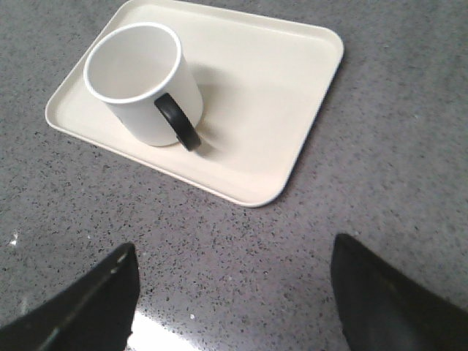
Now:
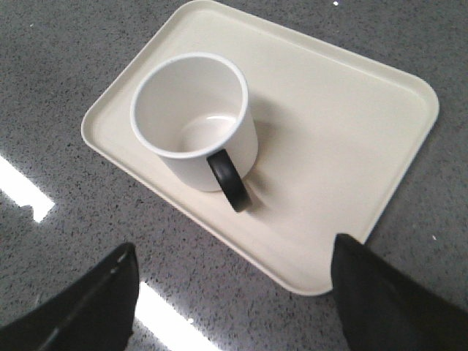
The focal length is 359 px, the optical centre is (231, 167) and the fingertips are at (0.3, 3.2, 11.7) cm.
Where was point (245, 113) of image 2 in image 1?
[181, 60]
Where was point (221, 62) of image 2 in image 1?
[159, 27]
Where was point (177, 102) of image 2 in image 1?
[126, 70]
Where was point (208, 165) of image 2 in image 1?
[157, 109]
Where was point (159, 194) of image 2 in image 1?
[123, 155]
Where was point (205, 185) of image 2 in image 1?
[161, 138]
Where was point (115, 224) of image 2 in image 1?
[86, 189]
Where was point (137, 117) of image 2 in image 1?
[91, 78]
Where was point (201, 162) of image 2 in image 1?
[151, 109]
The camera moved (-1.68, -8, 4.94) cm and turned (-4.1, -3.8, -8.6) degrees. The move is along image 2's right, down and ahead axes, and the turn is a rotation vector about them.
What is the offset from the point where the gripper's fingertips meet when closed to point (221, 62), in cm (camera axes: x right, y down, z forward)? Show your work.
Match in image 1: (159, 27)
Lens distortion: small
With the camera's turn undone = (159, 27) rotated by (4.1, 3.8, 8.6) degrees = (206, -10)
Disparity in y = -10 − 62 = -72 px
Pixels from centre = -10 − 167 = -177 px
Depth = (focal length × move down − pixels from centre × move ahead) / disparity = (359 × (-8) − (-177) × 4.94) / (-72) = (-2872 − (-874.38)) / (-72) = -1997.62 / (-72) = 27.7 cm
Right of the camera = (x − centre x) × depth / focal length = (221 − 231) × 27.7 / 359 = -0.8 cm
Down from the camera = (y − centre y) × depth / focal length = (62 − 167) × 27.7 / 359 = -8.1 cm
From the fingertips = (right, down, depth) − fingertips = (-0.8, -8.1, 27.7) − (0.3, 3.2, 11.7) = (-1.1, -11.3, 16.0) cm
Would the fingertips close on that exact spot? no
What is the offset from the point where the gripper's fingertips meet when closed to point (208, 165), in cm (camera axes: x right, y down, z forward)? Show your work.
Match in image 1: (157, 109)
Lens distortion: small
With the camera's turn undone = (157, 109) rotated by (4.1, 3.8, 8.6) degrees = (192, 74)
Disparity in y = 74 − 165 = -91 px
Pixels from centre = 74 − 167 = -93 px
Depth = (focal length × move down − pixels from centre × move ahead) / disparity = (359 × (-8) − (-93) × 4.94) / (-91) = (-2872 − (-459.42)) / (-91) = -2412.58 / (-91) = 26.5 cm
Right of the camera = (x − centre x) × depth / focal length = (208 − 231) × 26.5 / 359 = -1.7 cm
Down from the camera = (y − centre y) × depth / focal length = (165 − 167) × 26.5 / 359 = -0.1 cm
From the fingertips = (right, down, depth) − fingertips = (-1.7, -0.1, 26.5) − (0.3, 3.2, 11.7) = (-2.0, -3.3, 14.8) cm
Would the fingertips close on that exact spot? no
